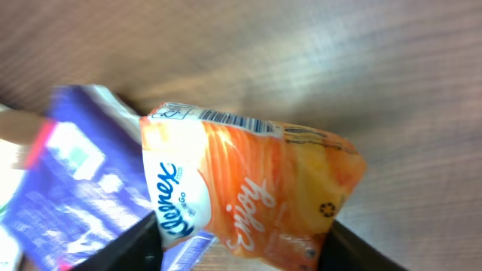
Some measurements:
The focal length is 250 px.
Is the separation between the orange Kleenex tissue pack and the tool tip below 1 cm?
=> nope
